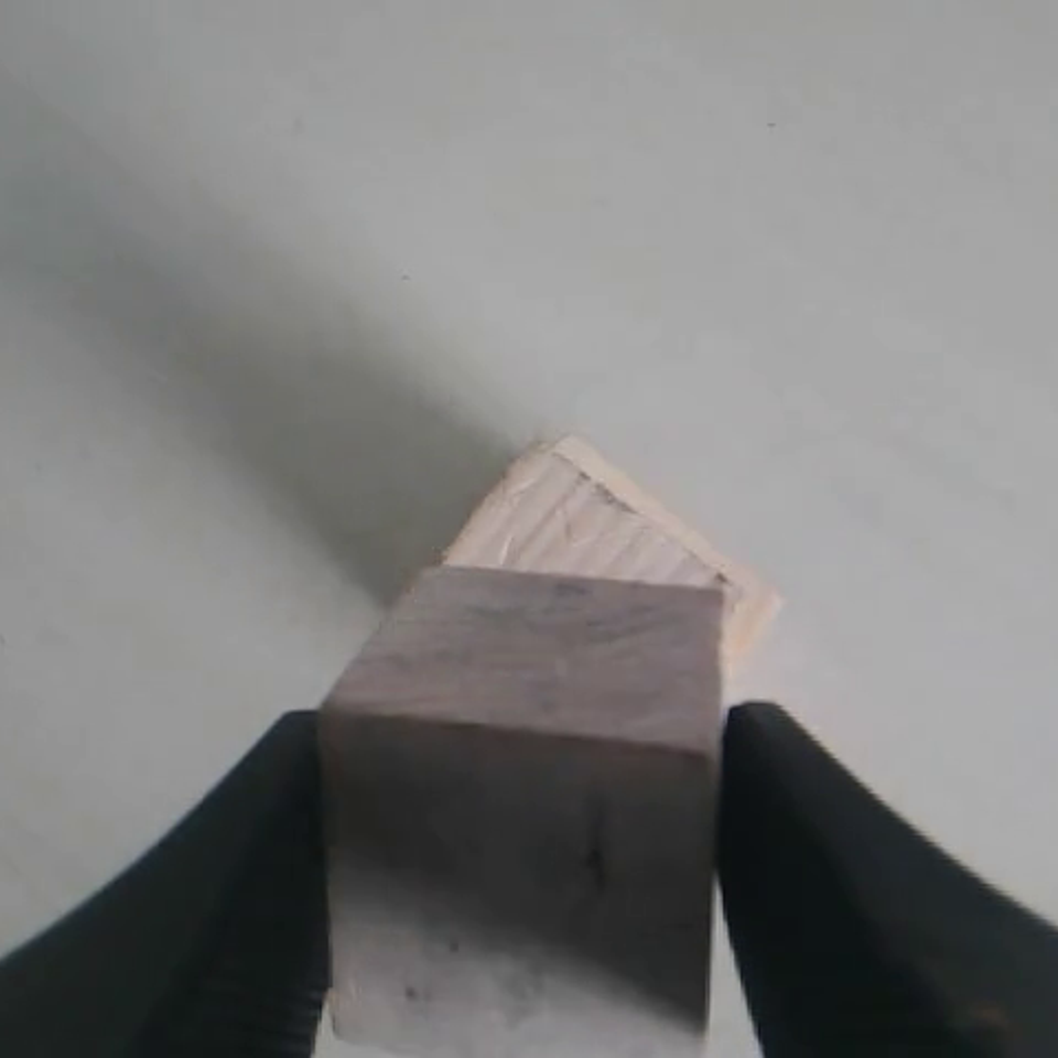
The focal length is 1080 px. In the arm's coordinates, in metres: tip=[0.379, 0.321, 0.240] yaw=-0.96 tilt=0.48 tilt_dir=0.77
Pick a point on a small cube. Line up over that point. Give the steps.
Small cube: at (525, 836)
Where the gripper would land: (531, 792)
Gap right in the image ≈ 0.000 m
Gap up in the image ≈ 0.000 m
Image right, in the arm's axes = (cos(yaw), sin(yaw)) = (cos(-0.96), sin(-0.96)) = (0.574, -0.819)
Image up, in the arm's axes = (-sin(yaw), cos(yaw)) = (0.819, 0.574)
Move = gap right × image right + gap up × image up = 0.000 × (0.574, -0.819) + 0.000 × (0.819, 0.574) = (0.000, 0.000) m
Target = tip + move = (0.379, 0.321) + (0.000, 0.000) = (0.379, 0.321) m
Distance to move = √(0.000² + 0.000²) = 0.000 m
Already lined up (within 0.02 m)? 0.000 < 0.02, so yes
